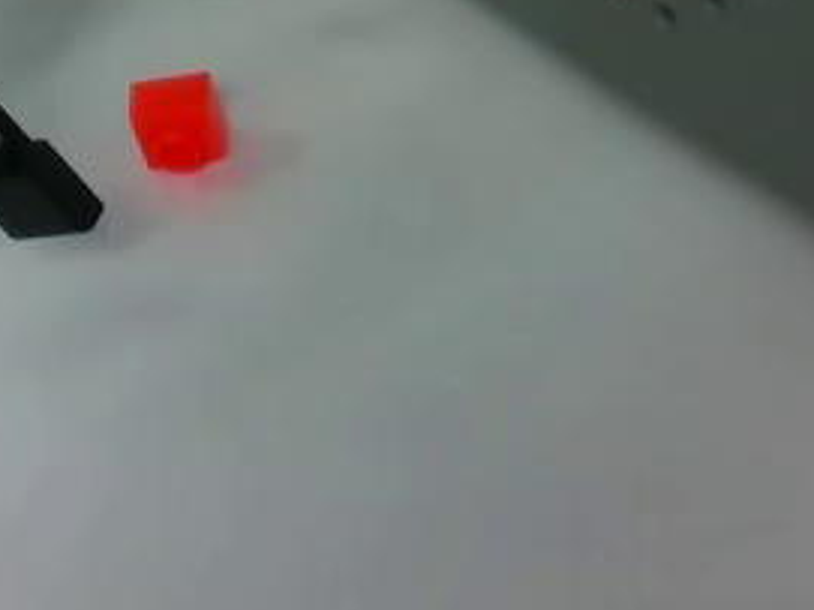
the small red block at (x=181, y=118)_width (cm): 2
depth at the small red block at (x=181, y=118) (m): 0.34
